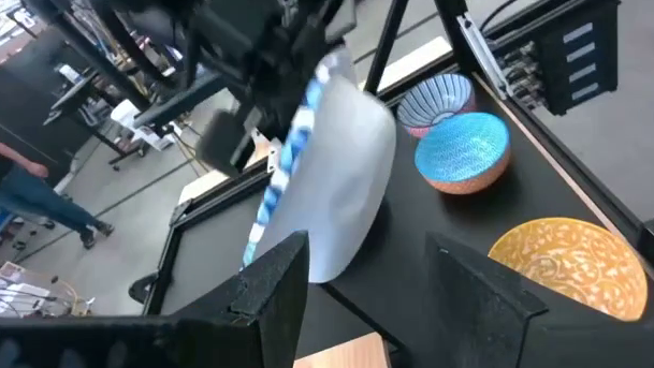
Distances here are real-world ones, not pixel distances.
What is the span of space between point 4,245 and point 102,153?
1.652 m

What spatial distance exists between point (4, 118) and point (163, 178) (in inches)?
86.77

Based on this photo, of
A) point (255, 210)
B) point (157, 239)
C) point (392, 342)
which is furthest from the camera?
point (157, 239)

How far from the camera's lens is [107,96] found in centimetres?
436.8

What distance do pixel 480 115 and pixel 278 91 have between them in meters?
0.325

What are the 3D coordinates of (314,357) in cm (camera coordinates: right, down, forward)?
(-1.4, 19.2, 38.2)

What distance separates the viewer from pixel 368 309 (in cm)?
43.7

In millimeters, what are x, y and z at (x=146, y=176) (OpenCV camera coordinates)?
(-2104, -88, 4095)

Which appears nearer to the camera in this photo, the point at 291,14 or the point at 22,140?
the point at 291,14

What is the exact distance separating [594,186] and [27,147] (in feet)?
18.728

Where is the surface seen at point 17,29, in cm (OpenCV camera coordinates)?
(-358.6, -179.4, 410.3)

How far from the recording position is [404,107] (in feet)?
1.991

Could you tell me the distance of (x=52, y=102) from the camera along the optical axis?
4502 millimetres

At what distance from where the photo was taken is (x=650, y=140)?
1200mm

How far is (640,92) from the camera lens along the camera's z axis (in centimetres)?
133.5

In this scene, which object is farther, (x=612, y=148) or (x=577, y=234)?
(x=612, y=148)

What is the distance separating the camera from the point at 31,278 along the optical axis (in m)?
3.484

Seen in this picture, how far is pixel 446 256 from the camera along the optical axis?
87 millimetres

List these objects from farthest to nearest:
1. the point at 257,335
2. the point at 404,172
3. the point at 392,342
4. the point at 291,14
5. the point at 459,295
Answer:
1. the point at 404,172
2. the point at 392,342
3. the point at 291,14
4. the point at 459,295
5. the point at 257,335

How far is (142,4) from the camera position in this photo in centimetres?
22.3

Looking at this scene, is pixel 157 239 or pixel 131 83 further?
pixel 157 239

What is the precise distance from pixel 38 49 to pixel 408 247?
18.142 feet
